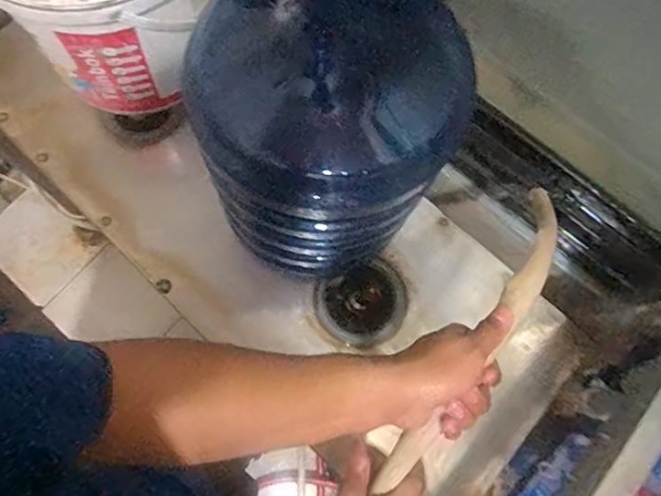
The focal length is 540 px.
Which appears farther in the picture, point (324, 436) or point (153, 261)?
point (153, 261)

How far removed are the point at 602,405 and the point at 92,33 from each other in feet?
2.434

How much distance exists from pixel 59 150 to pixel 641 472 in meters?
0.810

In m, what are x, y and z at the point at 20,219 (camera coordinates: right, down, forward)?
(-0.827, -0.077, 1.381)

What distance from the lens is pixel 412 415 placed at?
1.477 ft

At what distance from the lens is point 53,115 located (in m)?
0.778

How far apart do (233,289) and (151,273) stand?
118 millimetres

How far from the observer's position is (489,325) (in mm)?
488

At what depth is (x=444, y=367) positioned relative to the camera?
443 mm

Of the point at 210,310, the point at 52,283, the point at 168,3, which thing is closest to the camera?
the point at 168,3

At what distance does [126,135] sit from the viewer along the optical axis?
79.0 centimetres

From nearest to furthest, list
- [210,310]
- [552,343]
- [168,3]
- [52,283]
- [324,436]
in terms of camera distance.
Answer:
[324,436]
[168,3]
[210,310]
[552,343]
[52,283]

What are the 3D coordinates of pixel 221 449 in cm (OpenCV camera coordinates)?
(-8.0, 14.4, 40.5)

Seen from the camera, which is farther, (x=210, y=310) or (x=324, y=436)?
(x=210, y=310)

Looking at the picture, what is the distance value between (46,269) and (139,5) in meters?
1.027

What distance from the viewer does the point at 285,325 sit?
2.436 feet

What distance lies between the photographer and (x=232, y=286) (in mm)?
738

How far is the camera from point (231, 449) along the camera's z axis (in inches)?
16.03

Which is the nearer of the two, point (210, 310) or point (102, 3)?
point (102, 3)

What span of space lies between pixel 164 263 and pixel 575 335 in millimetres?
578

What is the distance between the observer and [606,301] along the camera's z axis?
30.01 inches

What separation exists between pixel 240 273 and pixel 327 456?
0.273 m

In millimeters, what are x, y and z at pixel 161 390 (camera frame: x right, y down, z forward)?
(-121, 101, 392)
